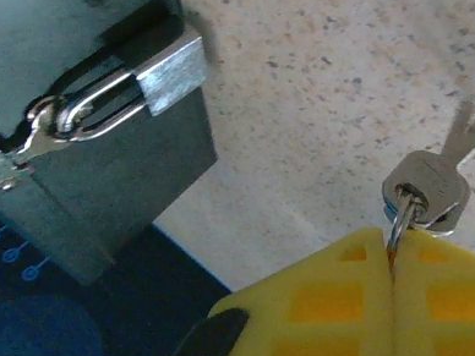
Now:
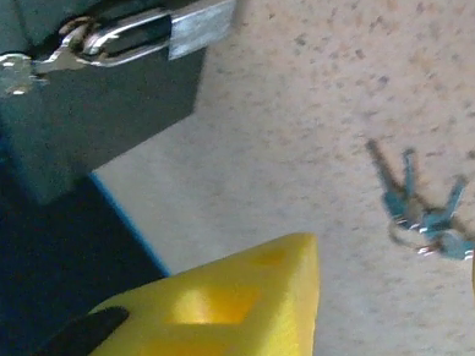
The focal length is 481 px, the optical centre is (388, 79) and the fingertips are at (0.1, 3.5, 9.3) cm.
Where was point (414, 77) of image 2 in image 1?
[382, 70]
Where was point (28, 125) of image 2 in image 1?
[38, 214]
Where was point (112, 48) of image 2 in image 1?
[92, 119]
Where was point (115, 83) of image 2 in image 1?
[114, 152]
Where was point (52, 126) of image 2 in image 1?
[64, 209]
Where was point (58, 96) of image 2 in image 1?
[55, 179]
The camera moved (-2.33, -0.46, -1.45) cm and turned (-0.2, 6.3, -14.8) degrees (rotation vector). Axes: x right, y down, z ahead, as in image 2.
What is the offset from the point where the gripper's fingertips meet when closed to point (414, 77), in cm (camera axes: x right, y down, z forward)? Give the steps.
In image 1: (382, 70)
Lens distortion: small
Corrected for the turn = (382, 70) rotated by (0.2, -6.3, 14.8) degrees = (332, 60)
Disparity in x = 332 - 414 = -82 px
Pixels from centre = 332 - 388 = -56 px
Depth = (focal length * move right - pixels from centre * move ahead) / disparity = (481 * (-2.33) - (-56) * (-1.45)) / (-82) = (-1120.73 - 81.2) / (-82) = -1201.93 / (-82) = 14.7 cm
Right of the camera = (x - centre x) * depth / focal length = (414 - 388) * 14.7 / 481 = 0.8 cm
Down from the camera = (y - centre y) * depth / focal length = (77 - 79) * 14.7 / 481 = -0.1 cm
From the fingertips = (right, down, depth) - fingertips = (0.8, -0.1, 14.7) - (0.1, 3.5, 9.3) = (0.7, -3.6, 5.4) cm
Is that point where the fingertips would close? no
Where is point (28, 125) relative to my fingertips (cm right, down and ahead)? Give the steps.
In image 1: (38, 214)
Lens distortion: small
Corrected for the turn = (38, 214) rotated by (0.2, -6.3, 14.8) degrees = (-76, 115)
Disparity in x = -76 - 28 = -104 px
Pixels from centre = -76 - 388 = -464 px
Depth = (focal length * move right - pixels from centre * move ahead) / disparity = (481 * (-2.33) - (-464) * (-1.45)) / (-104) = (-1120.73 - 672.8) / (-104) = -1793.53 / (-104) = 17.2 cm
Right of the camera: about -13.1 cm
Down from the camera: about 1.7 cm
From the fingertips = (right, down, depth) - fingertips = (-13.1, 1.7, 17.2) - (0.1, 3.5, 9.3) = (-13.2, -1.8, 7.9) cm
Is that point where the fingertips would close? no
